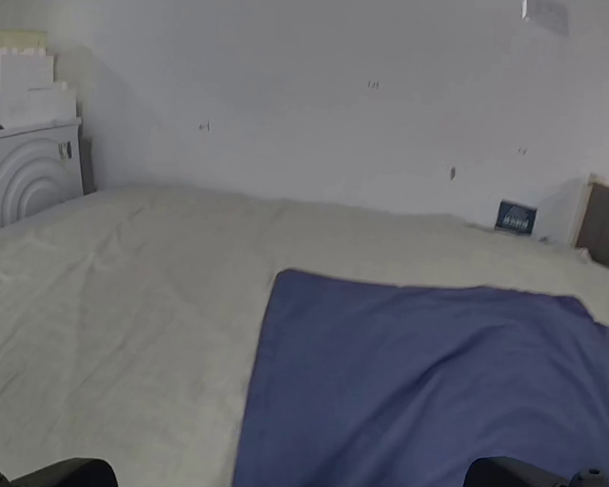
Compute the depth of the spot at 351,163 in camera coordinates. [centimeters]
Approx. 120.8 centimeters
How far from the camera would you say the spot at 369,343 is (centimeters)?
Approx. 39.3 centimeters
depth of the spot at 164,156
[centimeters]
Approx. 131.2 centimeters
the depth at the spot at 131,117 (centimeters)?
Approx. 127.4 centimeters
